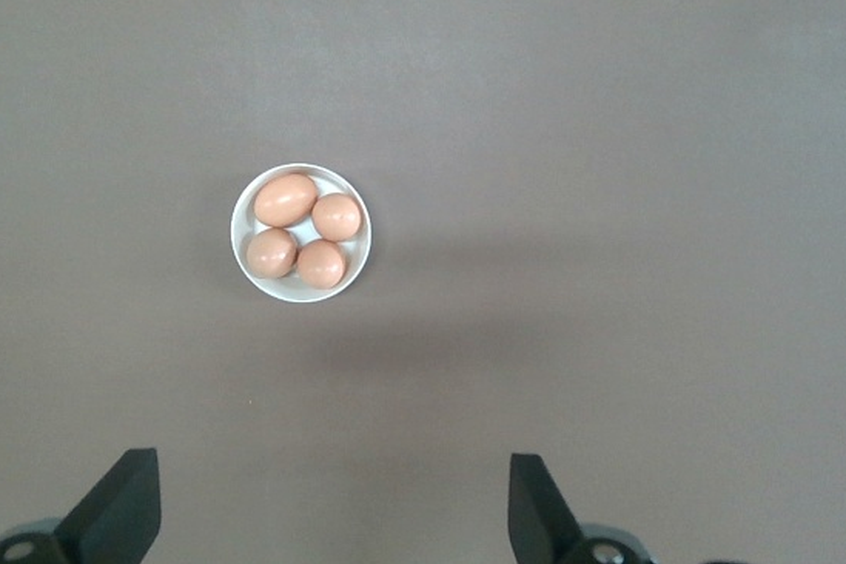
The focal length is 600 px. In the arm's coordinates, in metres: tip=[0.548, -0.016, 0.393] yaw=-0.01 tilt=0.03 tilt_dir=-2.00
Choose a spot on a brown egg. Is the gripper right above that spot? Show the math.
Brown egg: pixel (288, 196)
Going straight down, the gripper lands at: (369, 250)
Gap right in the image ≈ -0.067 m
Gap up in the image ≈ 0.054 m
Image right, in the arm's axes = (cos(yaw), sin(yaw)) = (cos(-0.01), sin(-0.01)) = (1.000, -0.010)
Image up, in the arm's axes = (-sin(yaw), cos(yaw)) = (0.010, 1.000)
Move = gap right × image right + gap up × image up = -0.067 × (1.000, -0.010) + 0.054 × (0.010, 1.000) = (-0.066, 0.055) m
Goal = tip + move = (0.548, -0.016) + (-0.066, 0.055) = (0.482, 0.039) m
Distance to move = √((-0.066)² + 0.055²) = 0.086 m
Lined up (within 0.02 m)? 0.086 ≥ 0.02, so no
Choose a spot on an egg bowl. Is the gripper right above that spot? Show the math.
Egg bowl: pixel (288, 288)
Going straight down, the gripper lands at: (369, 250)
Gap right in the image ≈ -0.070 m
Gap up in the image ≈ -0.027 m
Image right, in the arm's axes = (cos(yaw), sin(yaw)) = (cos(-0.01), sin(-0.01)) = (1.000, -0.010)
Image up, in the arm's axes = (-sin(yaw), cos(yaw)) = (0.010, 1.000)
Move = gap right × image right + gap up × image up = -0.070 × (1.000, -0.010) + (-0.027) × (0.010, 1.000) = (-0.070, -0.026) m
Goal = tip + move = (0.548, -0.016) + (-0.070, -0.026) = (0.478, -0.042) m
Distance to move = √((-0.070)² + (-0.026)²) = 0.075 m
Lined up (within 0.02 m)? 0.075 ≥ 0.02, so no
